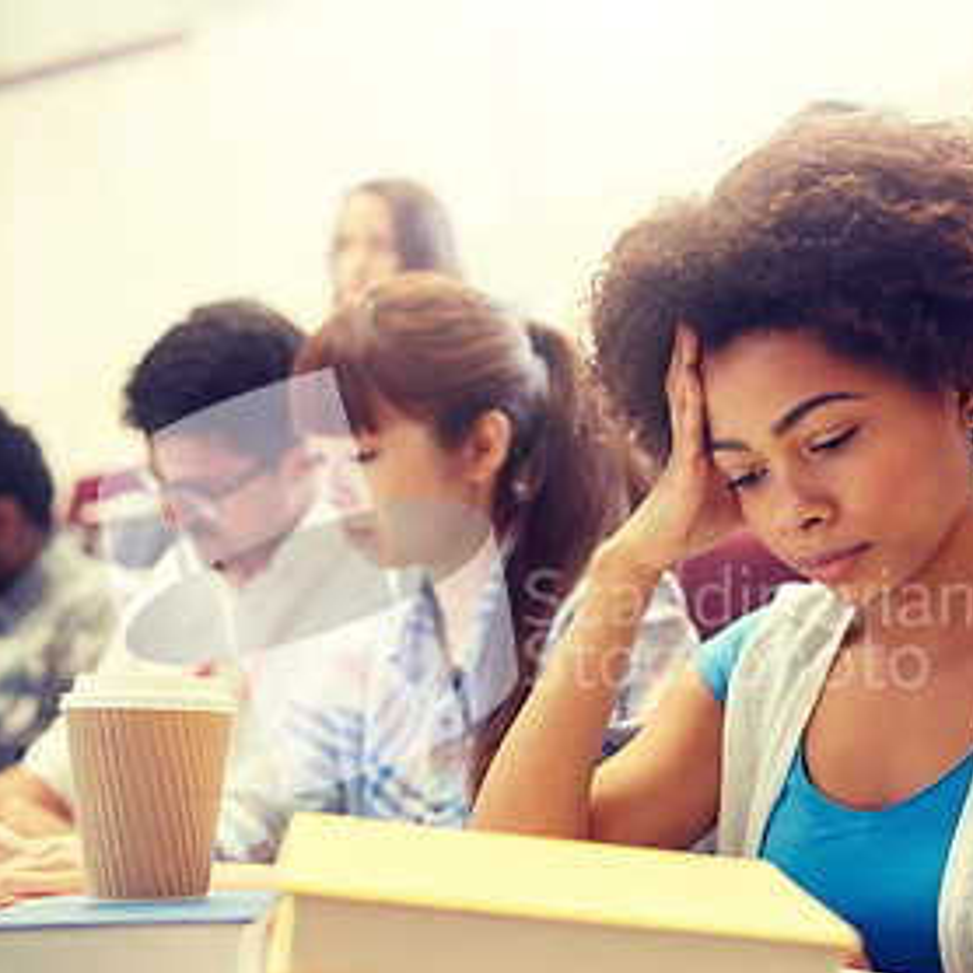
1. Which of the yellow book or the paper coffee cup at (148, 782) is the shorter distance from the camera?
the yellow book
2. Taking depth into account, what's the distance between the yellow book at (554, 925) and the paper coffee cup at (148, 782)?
12.6 inches
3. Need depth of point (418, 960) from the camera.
24.7 inches
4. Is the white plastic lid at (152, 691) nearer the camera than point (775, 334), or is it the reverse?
the white plastic lid at (152, 691)
